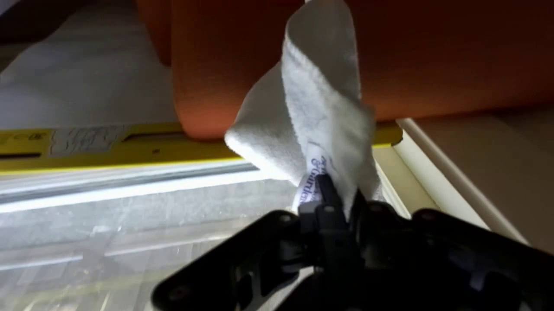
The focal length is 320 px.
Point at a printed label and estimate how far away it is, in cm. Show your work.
Pixel: (81, 139)
Opposite edges: (50, 143), (120, 138)
Apparent size = √((120 - 50)² + (143 - 138)²) = 70 px
True size ≈ 8.2 cm
Distance from the camera = focal length · true size / apparent size = 320 · 8.2 / 70 = 37.5 cm
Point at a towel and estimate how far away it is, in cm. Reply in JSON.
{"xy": [322, 148], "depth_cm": 16.0}
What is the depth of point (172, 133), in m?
0.412
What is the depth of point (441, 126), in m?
0.440
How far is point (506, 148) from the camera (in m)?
0.396
